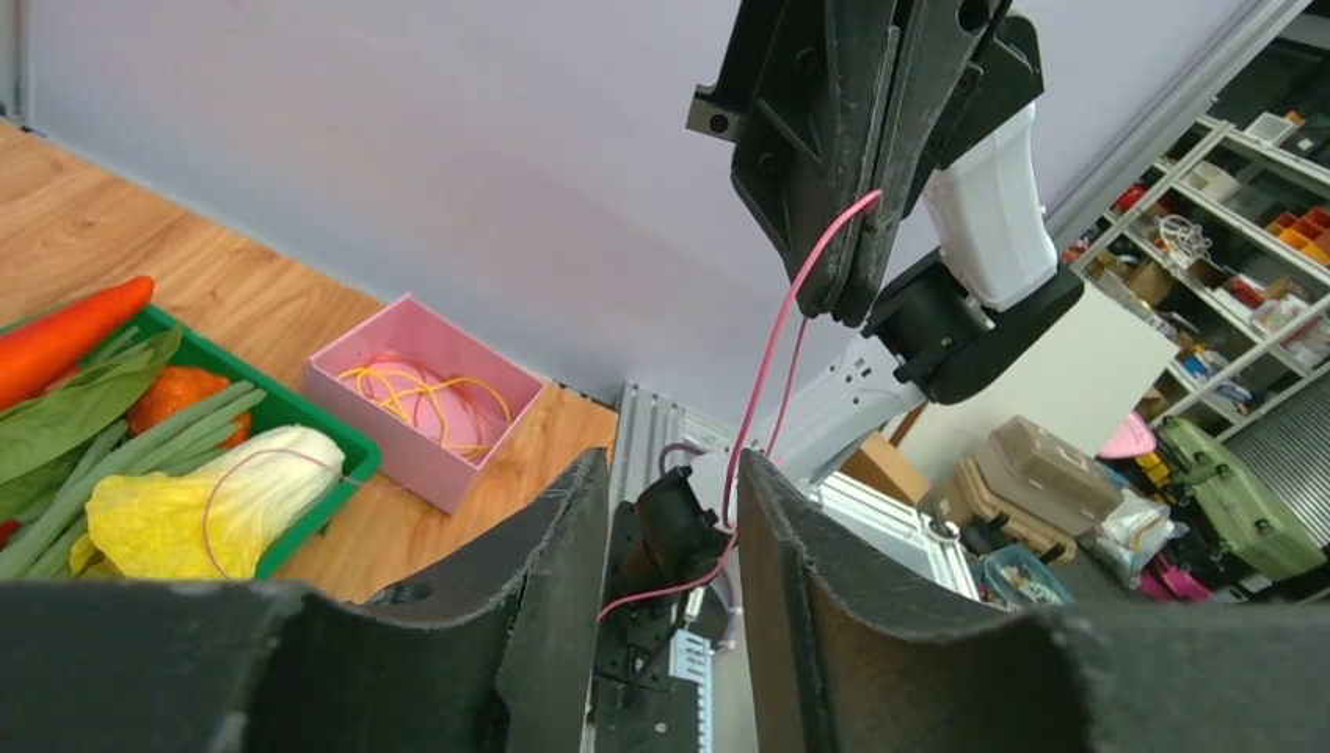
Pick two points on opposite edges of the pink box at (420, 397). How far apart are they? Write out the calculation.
Physical size ≈ 18.0 cm
Edge pixels: (337, 340), (496, 450)
Size in pixels = √((496 − 337)² + (450 − 340)²) = 193 px
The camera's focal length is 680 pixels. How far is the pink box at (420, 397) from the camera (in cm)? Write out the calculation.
Depth = focal length × physical size / size in pixels = 680 × 18.0 / 193 = 63.4 cm
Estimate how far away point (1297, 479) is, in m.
3.37
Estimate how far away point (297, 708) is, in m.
0.03
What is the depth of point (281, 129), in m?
0.72
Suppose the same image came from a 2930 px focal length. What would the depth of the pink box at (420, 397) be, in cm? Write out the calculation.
Depth = focal length × physical size / size in pixels = 2930 × 18.0 / 193 = 273.3 cm
